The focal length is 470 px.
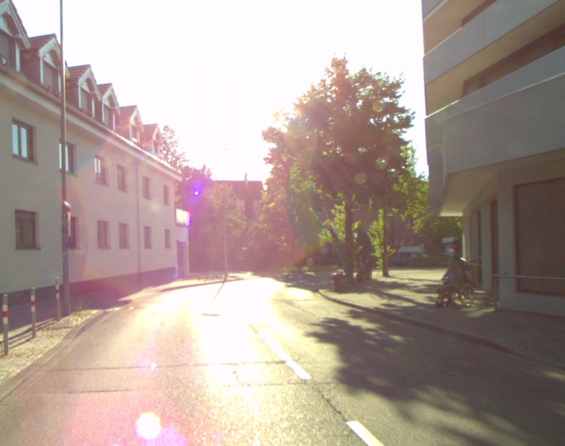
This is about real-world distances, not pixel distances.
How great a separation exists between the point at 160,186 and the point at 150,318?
17943 mm

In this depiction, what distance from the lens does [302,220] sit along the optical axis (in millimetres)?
41428

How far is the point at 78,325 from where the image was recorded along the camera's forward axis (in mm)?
10004

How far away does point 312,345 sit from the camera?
8.74 metres

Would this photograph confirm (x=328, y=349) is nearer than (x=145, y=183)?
Yes

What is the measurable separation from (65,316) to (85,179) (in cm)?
889

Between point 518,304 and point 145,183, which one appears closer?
point 518,304

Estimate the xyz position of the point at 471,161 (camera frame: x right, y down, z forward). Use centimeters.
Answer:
(390, -130, 1157)

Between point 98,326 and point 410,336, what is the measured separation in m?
7.04

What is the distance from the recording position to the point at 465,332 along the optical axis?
10.3 meters

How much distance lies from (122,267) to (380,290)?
38.3ft

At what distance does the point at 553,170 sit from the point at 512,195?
1100 mm

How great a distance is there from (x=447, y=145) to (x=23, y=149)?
41.2 ft

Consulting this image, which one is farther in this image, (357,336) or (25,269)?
(25,269)

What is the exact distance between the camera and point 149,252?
1015 inches

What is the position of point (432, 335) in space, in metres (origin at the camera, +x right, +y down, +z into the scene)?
(2.80, 2.27, 10.05)

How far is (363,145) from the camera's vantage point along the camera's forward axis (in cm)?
1884

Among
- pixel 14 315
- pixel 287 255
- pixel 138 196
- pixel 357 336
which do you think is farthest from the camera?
pixel 287 255

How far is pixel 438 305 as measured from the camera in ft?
43.7

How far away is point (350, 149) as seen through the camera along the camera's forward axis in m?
19.4

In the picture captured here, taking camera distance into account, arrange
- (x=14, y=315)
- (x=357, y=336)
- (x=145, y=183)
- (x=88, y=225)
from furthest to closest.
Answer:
(x=145, y=183) > (x=88, y=225) > (x=14, y=315) > (x=357, y=336)

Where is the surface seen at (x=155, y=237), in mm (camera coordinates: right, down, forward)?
(-7817, 874, 27037)

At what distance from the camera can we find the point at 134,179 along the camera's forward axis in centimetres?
2373
